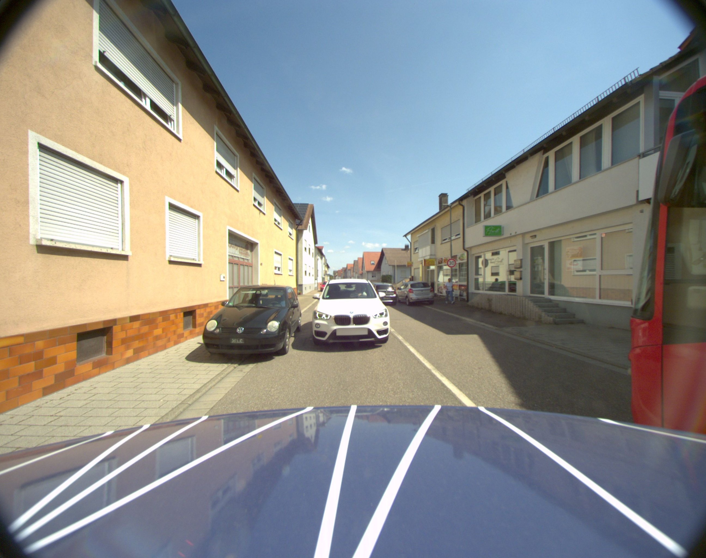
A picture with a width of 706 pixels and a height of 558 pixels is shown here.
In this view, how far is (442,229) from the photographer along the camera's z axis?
19934 millimetres

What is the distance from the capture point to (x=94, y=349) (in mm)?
3942

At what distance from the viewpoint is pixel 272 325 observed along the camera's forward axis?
492cm

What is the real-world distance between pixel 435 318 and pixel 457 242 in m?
8.34

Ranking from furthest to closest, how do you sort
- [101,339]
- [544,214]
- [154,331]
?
[544,214] → [154,331] → [101,339]

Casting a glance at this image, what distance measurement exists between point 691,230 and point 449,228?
1817cm

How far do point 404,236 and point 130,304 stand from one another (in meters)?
26.5

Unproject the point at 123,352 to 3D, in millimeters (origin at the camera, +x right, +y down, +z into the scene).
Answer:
(-4057, 1234, 4357)

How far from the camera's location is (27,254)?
121 inches

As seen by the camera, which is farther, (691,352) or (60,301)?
(60,301)

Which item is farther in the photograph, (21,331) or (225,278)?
(225,278)

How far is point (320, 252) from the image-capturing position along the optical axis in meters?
47.5

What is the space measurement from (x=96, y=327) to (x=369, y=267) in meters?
59.5

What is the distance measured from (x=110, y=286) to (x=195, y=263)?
2631 millimetres

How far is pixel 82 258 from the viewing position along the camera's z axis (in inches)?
145

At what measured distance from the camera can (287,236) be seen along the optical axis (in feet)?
59.1

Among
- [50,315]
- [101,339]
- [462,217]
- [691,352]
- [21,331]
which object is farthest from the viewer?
[462,217]

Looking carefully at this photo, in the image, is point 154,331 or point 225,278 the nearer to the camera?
point 154,331

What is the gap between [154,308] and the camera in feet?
17.1

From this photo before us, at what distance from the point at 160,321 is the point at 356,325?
13.6 feet

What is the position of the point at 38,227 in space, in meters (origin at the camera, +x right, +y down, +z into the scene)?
(-4.15, -0.71, 3.26)

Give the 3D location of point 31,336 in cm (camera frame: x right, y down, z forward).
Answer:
(-407, 69, 312)

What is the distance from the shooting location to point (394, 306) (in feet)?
50.1
